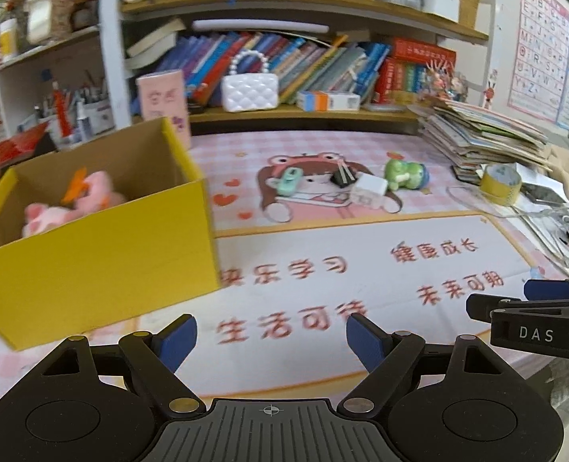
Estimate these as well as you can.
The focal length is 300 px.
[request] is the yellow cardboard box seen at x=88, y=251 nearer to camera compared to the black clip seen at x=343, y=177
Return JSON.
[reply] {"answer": true}
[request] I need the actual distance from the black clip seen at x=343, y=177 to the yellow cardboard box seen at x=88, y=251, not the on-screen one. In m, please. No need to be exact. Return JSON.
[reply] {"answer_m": 0.36}
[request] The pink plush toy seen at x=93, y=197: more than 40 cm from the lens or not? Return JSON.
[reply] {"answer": false}
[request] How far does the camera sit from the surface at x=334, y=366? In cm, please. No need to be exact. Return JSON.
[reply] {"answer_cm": 22}
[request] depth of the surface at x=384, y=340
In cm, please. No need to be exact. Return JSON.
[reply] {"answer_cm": 10}
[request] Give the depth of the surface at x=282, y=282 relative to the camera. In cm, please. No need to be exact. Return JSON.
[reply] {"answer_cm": 29}
